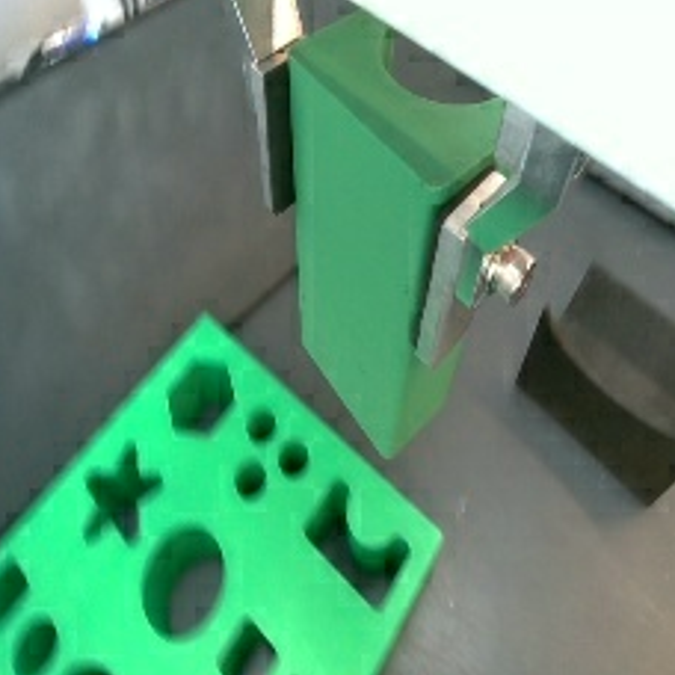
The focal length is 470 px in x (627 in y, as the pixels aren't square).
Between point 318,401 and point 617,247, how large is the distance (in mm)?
328

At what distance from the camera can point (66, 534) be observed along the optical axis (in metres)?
0.304

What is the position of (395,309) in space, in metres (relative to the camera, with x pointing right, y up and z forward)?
(0.019, 0.007, 0.152)

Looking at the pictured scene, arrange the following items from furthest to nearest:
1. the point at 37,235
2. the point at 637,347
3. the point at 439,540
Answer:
the point at 637,347 > the point at 37,235 > the point at 439,540

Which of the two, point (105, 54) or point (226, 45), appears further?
point (226, 45)

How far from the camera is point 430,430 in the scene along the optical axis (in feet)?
1.268

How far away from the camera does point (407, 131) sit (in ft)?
0.408

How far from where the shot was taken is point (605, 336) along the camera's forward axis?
1.348 ft

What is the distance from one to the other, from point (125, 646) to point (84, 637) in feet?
0.090

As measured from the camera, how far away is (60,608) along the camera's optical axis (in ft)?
0.928

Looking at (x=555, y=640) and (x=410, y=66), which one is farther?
(x=410, y=66)

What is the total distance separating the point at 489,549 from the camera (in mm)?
340

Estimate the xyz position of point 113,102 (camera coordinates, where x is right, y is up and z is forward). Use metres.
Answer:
(-0.185, 0.147, 0.381)

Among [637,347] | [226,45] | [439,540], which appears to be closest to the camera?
[439,540]

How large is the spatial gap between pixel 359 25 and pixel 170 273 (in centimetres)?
30.6

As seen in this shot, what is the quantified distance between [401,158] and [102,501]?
0.304 m

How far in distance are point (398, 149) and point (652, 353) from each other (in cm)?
37.1

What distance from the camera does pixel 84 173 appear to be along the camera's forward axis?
373 mm

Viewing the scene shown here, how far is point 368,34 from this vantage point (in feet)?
0.474

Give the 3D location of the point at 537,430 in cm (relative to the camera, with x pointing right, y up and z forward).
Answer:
(16.5, -5.8, 38.4)

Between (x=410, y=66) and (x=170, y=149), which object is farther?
(x=410, y=66)

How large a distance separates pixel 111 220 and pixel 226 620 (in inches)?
10.20

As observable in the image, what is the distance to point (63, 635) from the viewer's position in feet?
0.904
